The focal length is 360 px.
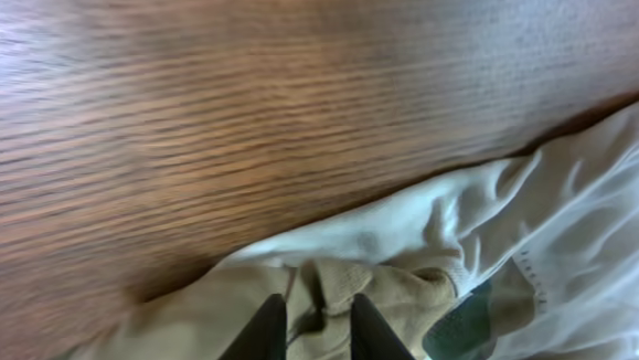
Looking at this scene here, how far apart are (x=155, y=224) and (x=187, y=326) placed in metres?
0.04

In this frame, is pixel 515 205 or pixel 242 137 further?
pixel 515 205

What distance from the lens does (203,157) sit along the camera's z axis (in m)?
0.11

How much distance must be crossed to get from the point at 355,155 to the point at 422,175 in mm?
29

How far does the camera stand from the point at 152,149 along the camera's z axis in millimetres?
108

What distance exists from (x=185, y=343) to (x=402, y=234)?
8.9 centimetres

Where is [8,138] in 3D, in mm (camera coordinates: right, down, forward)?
(-85, -11, 97)

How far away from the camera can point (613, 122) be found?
14.5 cm

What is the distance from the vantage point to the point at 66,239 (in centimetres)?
11.1

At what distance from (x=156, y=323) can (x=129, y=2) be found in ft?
0.33

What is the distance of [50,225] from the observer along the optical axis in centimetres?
10.8

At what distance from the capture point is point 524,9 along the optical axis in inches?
4.78

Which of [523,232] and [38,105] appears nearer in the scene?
[38,105]

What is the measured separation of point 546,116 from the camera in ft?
0.46

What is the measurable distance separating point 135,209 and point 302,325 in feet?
0.25

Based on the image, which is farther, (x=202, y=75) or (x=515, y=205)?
(x=515, y=205)

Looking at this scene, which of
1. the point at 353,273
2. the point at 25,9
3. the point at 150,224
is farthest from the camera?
the point at 353,273

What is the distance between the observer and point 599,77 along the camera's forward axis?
14.0 cm

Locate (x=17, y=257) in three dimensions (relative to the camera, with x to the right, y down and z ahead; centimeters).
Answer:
(-9.3, 2.4, 10.9)

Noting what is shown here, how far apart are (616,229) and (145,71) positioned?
0.21 metres

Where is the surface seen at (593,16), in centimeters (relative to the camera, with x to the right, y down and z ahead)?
(10.0, -6.0, 12.9)

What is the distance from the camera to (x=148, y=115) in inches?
4.09

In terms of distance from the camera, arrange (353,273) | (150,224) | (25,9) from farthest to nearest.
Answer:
(353,273) > (150,224) > (25,9)
